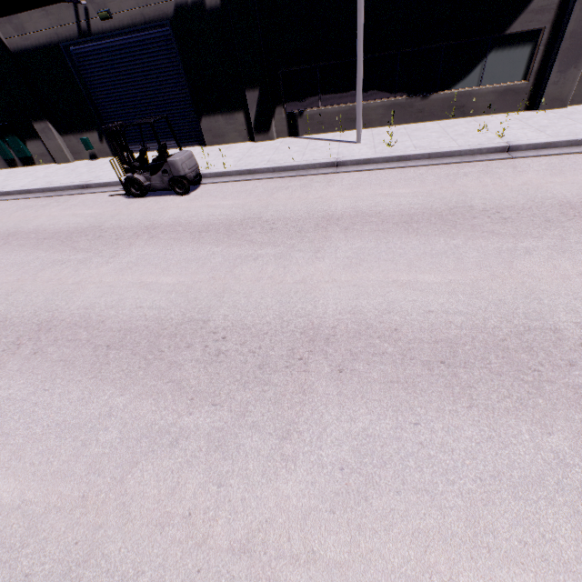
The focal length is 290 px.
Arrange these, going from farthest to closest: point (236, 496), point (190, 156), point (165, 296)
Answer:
point (190, 156)
point (165, 296)
point (236, 496)

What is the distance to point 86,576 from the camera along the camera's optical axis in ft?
8.41

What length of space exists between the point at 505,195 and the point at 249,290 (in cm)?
632

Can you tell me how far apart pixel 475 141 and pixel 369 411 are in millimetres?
9776

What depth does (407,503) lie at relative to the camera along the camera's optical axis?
2.65 meters

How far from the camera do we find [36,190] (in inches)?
482

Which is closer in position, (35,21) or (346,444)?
(346,444)

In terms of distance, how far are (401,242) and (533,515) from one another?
4483 millimetres

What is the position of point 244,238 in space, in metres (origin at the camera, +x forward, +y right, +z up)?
(6.91, -1.11, 1.24)

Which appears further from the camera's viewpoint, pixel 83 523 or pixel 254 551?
pixel 83 523

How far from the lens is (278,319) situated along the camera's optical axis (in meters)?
4.68

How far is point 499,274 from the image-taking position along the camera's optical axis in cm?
479

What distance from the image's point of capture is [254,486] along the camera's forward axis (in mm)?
2924

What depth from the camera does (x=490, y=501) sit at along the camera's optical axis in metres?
2.58

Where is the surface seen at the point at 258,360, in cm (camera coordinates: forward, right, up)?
(411, -46, -98)

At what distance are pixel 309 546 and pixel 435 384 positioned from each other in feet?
7.03

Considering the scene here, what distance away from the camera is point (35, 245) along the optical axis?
826cm

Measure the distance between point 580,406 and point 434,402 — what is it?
1.45 m

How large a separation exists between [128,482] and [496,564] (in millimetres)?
3447

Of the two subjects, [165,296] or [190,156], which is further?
[190,156]

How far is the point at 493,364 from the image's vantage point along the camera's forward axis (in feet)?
11.8

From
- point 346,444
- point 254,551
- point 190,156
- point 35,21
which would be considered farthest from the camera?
point 35,21

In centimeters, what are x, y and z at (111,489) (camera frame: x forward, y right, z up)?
(308, -190, -210)
